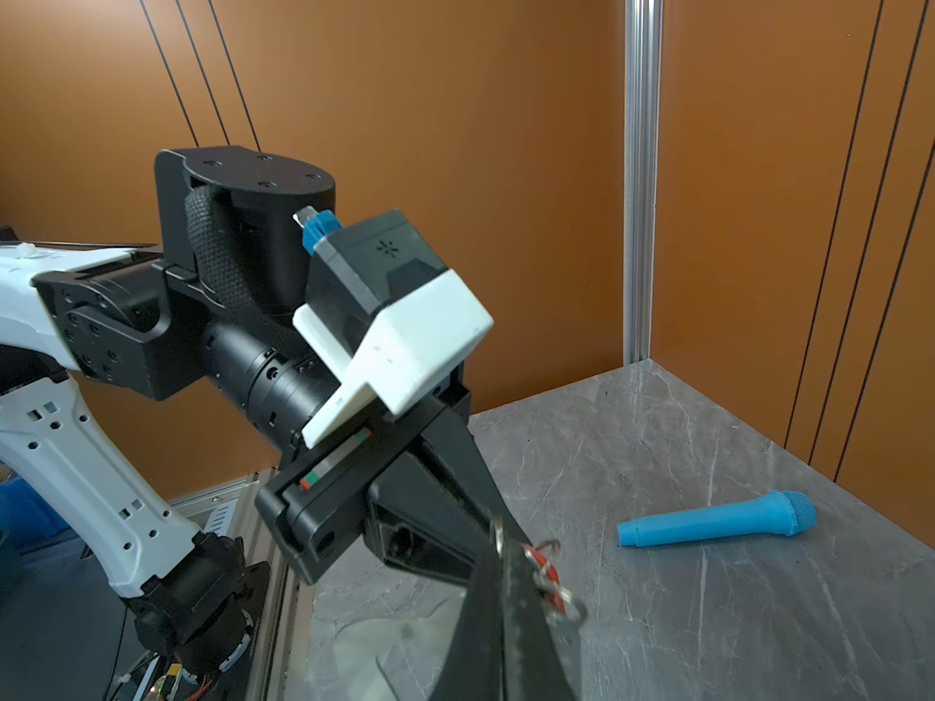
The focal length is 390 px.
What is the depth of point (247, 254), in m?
0.16
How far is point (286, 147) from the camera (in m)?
0.57
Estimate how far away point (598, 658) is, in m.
0.40
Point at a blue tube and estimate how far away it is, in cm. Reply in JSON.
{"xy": [717, 519], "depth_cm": 48.2}
